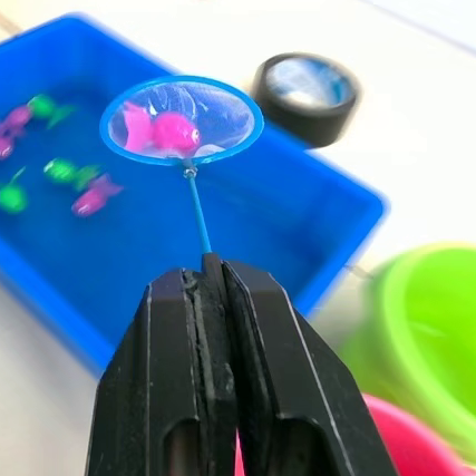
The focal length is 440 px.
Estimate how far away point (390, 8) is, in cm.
59.6
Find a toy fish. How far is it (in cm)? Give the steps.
Pixel: (171, 132)
Endpoints: (126, 126), (197, 131)
Size in the image = sqrt((197 - 126)^2 + (131 - 126)^2) = 71 px
Actual size ≈ 3.5 cm
Depth = focal length * actual size / size in the image = 440 * 3.5 / 71 = 21.7 cm
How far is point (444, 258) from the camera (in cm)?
24.3
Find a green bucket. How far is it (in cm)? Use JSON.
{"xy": [443, 343], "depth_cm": 26.6}
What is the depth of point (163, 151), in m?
0.204
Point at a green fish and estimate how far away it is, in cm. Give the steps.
Pixel: (41, 106)
Endpoints: (28, 103), (65, 118)
Size in the image = sqrt((65 - 28)^2 + (118 - 103)^2) = 40 px
Actual size ≈ 3.2 cm
Depth = focal length * actual size / size in the image = 440 * 3.2 / 40 = 35.2 cm
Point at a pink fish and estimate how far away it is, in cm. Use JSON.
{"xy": [102, 190], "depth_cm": 32.2}
